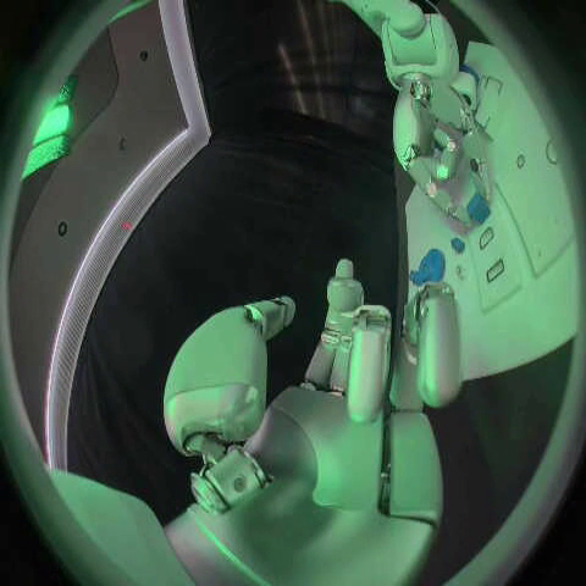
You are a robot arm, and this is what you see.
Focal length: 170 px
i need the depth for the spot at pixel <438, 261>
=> 7.5 inches
